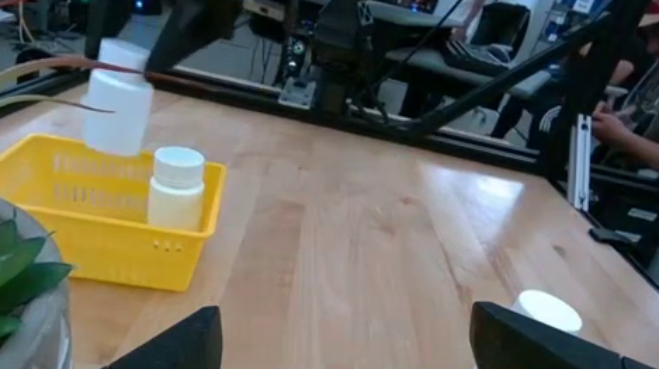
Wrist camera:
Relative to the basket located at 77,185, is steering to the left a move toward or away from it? toward
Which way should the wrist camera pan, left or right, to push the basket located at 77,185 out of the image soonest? right
